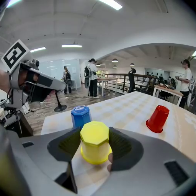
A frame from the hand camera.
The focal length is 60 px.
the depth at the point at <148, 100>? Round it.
0.4 m.

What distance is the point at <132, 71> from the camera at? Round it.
1.5 m.

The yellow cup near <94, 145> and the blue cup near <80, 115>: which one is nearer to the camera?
The yellow cup.

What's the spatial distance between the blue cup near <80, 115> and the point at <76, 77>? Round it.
4.8 m.

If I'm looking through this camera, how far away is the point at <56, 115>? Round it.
0.2 m.

